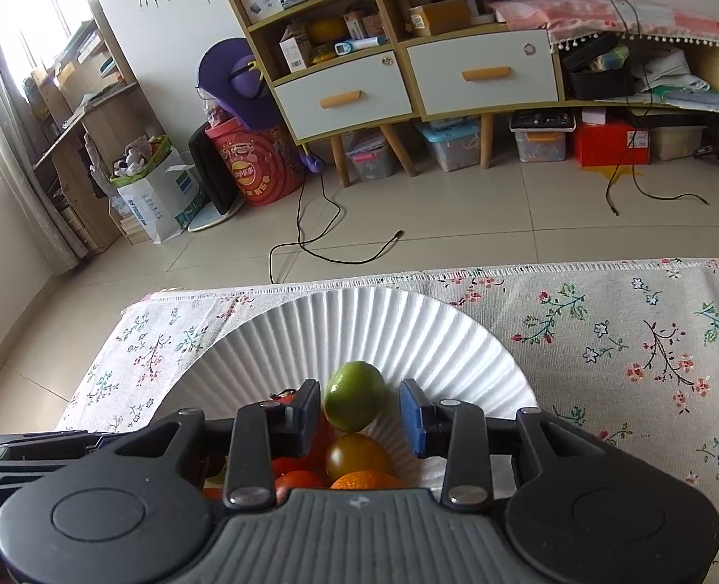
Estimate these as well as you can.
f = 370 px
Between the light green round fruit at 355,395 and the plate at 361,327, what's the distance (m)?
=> ~0.047 metres
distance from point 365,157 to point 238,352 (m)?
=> ~0.962 metres
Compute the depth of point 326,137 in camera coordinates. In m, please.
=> ~0.998 metres
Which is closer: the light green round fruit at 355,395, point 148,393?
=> the light green round fruit at 355,395
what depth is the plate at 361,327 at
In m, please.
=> ~0.195 metres
